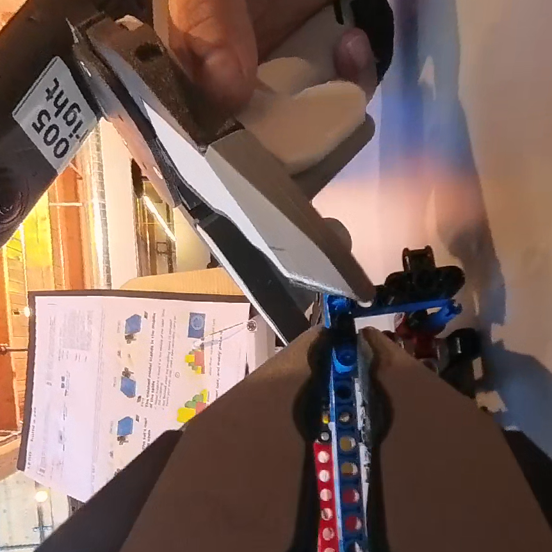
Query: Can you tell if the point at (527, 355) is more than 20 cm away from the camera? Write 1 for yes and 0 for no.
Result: 0
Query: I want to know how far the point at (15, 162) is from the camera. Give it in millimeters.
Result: Looks like 231 mm.
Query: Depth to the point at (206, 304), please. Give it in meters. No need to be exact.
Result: 0.65 m.
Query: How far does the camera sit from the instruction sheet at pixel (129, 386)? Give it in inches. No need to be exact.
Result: 27 in from the camera.
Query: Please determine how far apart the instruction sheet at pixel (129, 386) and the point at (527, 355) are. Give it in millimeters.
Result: They're about 626 mm apart.
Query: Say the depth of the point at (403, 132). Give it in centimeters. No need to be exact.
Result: The camera is 26 cm from the point at (403, 132).
